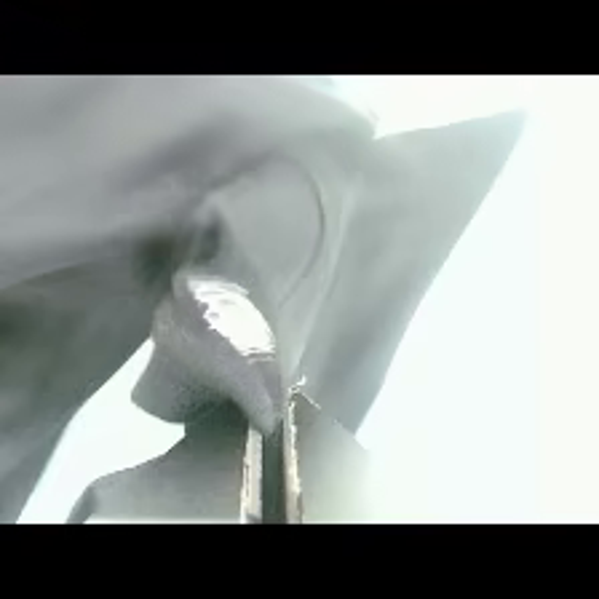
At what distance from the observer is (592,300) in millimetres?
369

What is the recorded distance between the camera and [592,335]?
1.226ft

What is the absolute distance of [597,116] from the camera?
1.136ft
